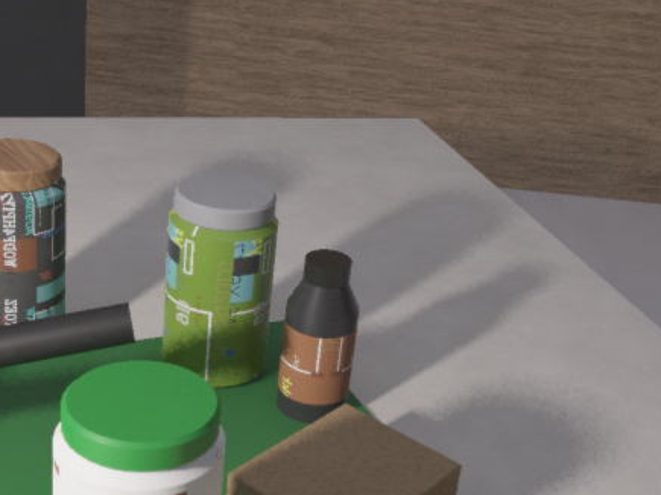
Input: Would you say the bottle @ (318, 339) lies more than 50 in from where the camera is?
(A) No (B) Yes
Output: A
Input: What's the distance to the jar @ (11, 233) from the camera position?
(A) 59.1 in (B) 27.8 in
Output: B
Input: Which has the larger depth value, the point at (166, 360) or the point at (253, 122)?
(A) the point at (166, 360) (B) the point at (253, 122)
Output: B
Input: how far is it the jar @ (11, 233) to the bottle @ (318, 339)
(A) 13.4 in (B) 8.2 in
Output: B
Input: is the point at (266, 84) closer than 280 in to the camera
(A) Yes (B) No
Output: A
Input: How far from the point at (253, 122) is the point at (224, 339)?
(A) 7.0 in (B) 12.7 in (C) 23.0 in
Output: C
